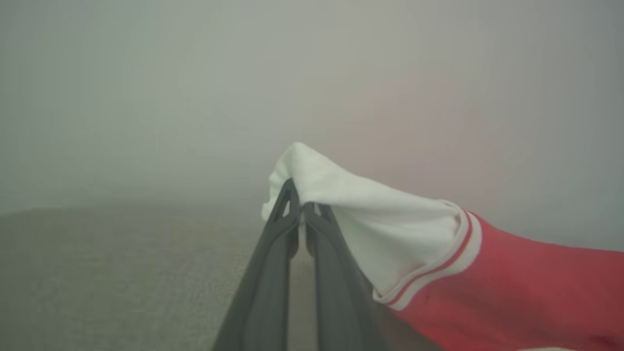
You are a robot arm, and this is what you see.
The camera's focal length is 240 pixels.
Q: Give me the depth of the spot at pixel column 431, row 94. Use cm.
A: 33.1
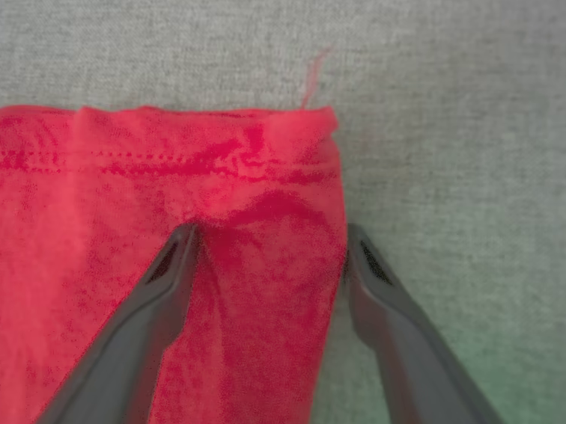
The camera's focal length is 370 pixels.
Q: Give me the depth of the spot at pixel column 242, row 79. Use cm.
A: 12.3
